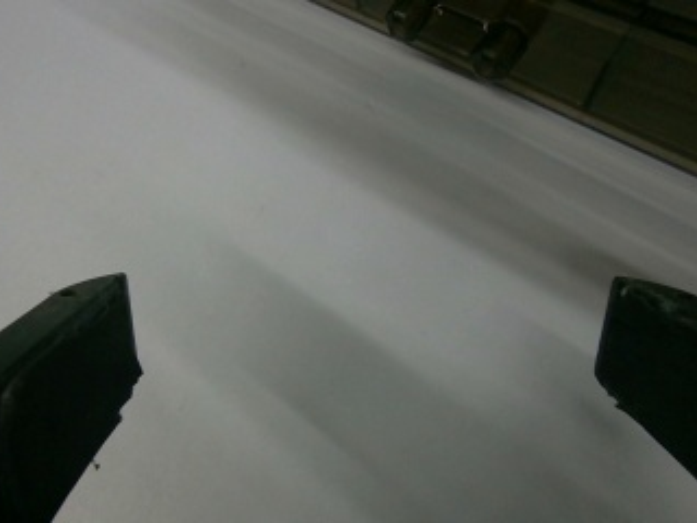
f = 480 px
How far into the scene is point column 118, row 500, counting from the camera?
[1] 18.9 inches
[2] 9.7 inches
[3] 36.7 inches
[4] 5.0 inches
4
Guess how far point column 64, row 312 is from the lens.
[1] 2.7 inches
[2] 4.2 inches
1
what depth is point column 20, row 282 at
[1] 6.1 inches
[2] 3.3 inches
1
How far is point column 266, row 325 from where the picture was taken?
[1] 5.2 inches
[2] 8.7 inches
1
